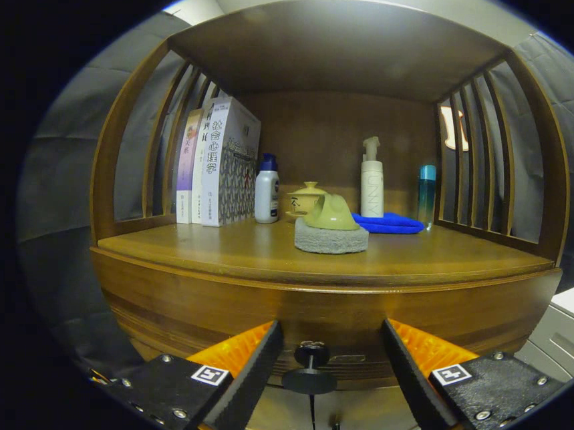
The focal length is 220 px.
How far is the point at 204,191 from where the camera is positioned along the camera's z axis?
334 millimetres

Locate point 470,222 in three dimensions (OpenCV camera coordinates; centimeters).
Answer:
(31.5, 0.7, 28.4)

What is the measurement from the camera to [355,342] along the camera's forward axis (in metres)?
0.126

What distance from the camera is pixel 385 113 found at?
43.4 centimetres

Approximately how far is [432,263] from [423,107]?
1.630 feet

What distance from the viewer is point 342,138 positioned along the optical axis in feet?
1.515

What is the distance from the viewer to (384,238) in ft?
0.871

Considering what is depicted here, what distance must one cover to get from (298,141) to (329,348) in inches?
18.42

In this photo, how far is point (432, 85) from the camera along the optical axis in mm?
315

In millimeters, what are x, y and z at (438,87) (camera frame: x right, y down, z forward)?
(303, -338, 313)

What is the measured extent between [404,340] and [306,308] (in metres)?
0.068

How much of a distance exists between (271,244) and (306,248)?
3.9cm

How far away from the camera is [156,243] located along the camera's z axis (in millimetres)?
210

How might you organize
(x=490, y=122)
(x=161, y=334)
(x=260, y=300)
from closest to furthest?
(x=260, y=300) → (x=161, y=334) → (x=490, y=122)

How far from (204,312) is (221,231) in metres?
0.160

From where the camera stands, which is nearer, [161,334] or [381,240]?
[161,334]

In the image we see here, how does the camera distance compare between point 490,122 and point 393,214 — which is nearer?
point 490,122

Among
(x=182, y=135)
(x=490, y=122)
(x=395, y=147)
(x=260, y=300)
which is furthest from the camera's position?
(x=395, y=147)

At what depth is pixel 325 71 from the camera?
358 millimetres

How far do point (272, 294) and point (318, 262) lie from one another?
48 mm

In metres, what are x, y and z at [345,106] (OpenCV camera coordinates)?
(0.123, -0.302, 0.452)

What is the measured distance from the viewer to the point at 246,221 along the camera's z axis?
1.331 ft

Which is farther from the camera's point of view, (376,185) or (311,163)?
(311,163)
